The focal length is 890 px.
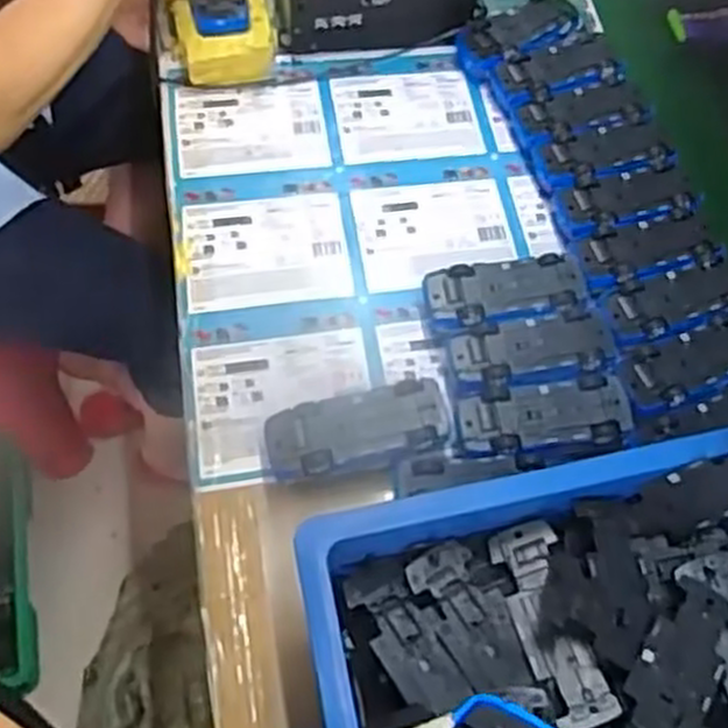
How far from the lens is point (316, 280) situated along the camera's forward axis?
740mm

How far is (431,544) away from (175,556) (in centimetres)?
69.2

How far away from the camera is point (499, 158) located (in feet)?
2.63

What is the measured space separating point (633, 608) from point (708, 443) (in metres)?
0.12

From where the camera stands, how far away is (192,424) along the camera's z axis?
2.220 ft

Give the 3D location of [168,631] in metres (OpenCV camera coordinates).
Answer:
(-0.222, 0.307, 1.067)

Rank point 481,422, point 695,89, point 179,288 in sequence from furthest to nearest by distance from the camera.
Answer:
1. point 695,89
2. point 179,288
3. point 481,422

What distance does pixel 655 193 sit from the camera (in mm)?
743

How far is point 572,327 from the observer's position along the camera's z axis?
67.5 centimetres

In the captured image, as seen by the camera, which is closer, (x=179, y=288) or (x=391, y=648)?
(x=391, y=648)

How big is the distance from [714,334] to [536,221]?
18.4cm

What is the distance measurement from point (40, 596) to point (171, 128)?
0.82 metres

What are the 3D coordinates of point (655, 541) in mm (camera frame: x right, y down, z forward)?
(196, 118, 588)

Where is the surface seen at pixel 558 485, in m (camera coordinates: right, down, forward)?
(0.121, 0.074, 0.544)

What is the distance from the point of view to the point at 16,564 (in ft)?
4.32

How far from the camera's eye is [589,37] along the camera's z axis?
83.8 cm

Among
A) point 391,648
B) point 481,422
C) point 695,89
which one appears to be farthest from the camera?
point 695,89

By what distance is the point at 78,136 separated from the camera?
111.6cm

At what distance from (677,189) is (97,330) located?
60.4 cm

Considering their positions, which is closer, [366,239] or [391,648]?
[391,648]

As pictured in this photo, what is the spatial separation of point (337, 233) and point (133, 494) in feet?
2.48

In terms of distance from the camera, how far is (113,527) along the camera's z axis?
1370mm

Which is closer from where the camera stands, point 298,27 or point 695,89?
point 298,27
